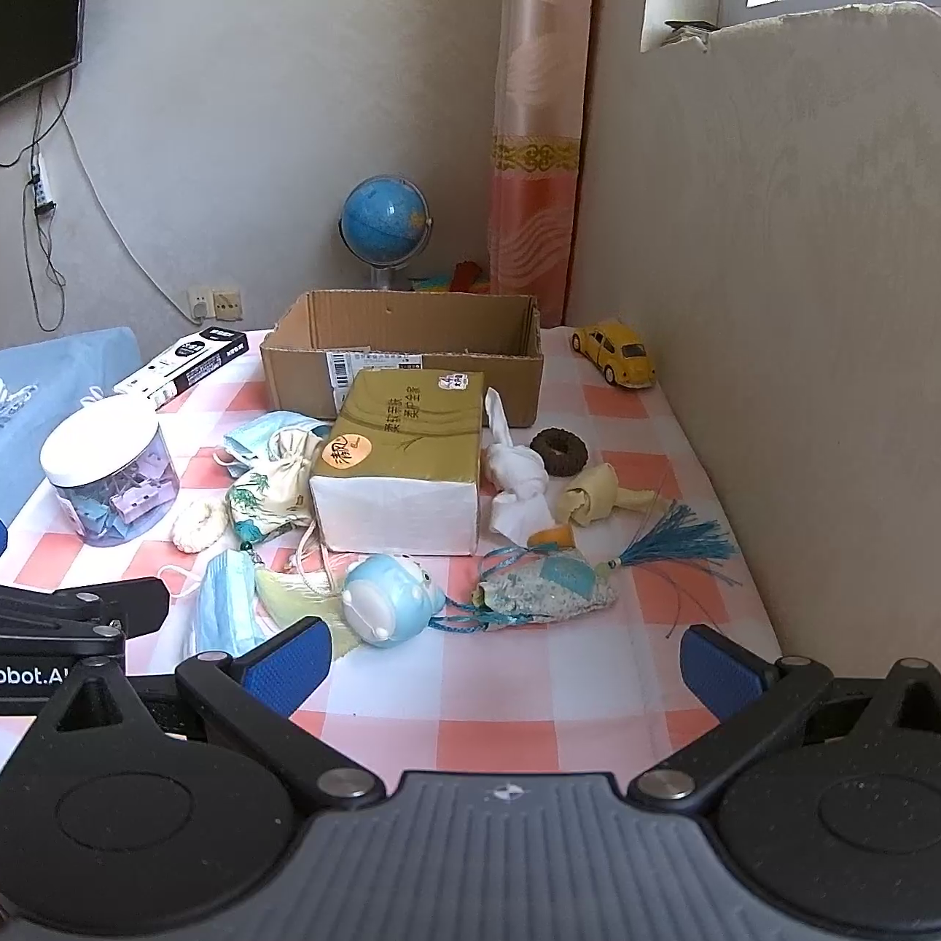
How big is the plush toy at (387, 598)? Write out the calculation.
Actual size ~ 4.6 cm
Edge pixels: (357, 562), (416, 634)
Size in pixels = sqrt((416 - 357)**2 + (634 - 562)**2) = 93 px
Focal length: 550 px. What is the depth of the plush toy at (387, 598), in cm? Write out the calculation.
Depth = focal length * actual size / size in pixels = 550 * 4.6 / 93 = 27.2 cm
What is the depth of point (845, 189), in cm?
21.8
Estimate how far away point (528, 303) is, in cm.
49.8
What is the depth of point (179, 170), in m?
1.020
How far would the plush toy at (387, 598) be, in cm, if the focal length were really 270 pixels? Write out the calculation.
Depth = focal length * actual size / size in pixels = 270 * 4.6 / 93 = 13.4 cm
